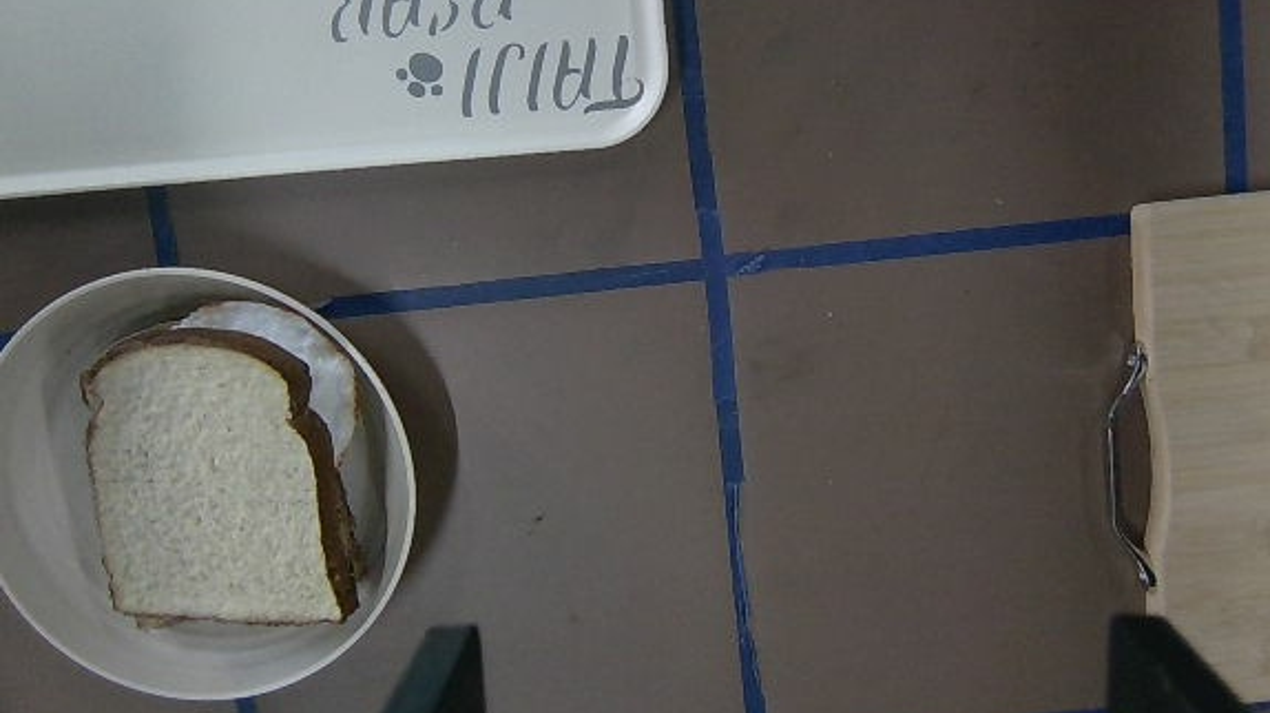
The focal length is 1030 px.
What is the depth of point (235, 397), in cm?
42.1
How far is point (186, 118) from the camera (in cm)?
45.1
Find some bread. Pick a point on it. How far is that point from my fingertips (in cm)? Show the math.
Where the fingertips would meet: pixel (788, 643), depth ≈ 16.0 cm
Bread: pixel (217, 492), depth ≈ 43.7 cm
Ahead = object depth − fingertip depth = 43.7 − 16.0 = 27.7 cm
Right of the fingertips ≈ -22.2 cm
Down from the fingertips ≈ 3.6 cm
Distance = √(ahead² + right² + down²) = √(27.7² + (-22.2)² + 3.6²) = 35.7 cm
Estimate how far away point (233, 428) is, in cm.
42.5
